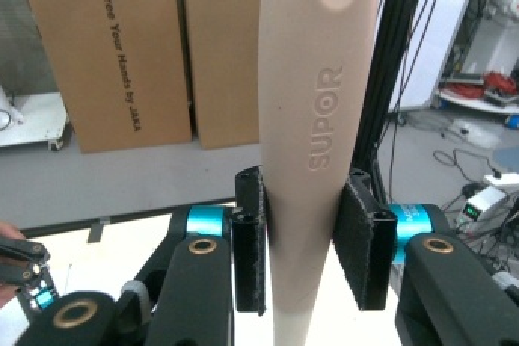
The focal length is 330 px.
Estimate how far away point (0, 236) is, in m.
0.264
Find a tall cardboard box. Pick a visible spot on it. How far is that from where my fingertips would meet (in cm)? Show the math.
Where the fingertips would meet: pixel (291, 200), depth ~ 11.2 cm
Tall cardboard box: pixel (110, 40), depth ~ 154.1 cm
Ahead = object depth - fingertip depth = 154.1 - 11.2 = 142.9 cm
Right of the fingertips ~ -73.9 cm
Down from the fingertips ~ -67.1 cm
Distance = sqrt(ahead**2 + right**2 + down**2) = sqrt(142.9**2 + (-73.9)**2 + (-67.1)**2) = 174.3 cm
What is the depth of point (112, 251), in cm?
53.8
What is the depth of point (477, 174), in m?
1.859
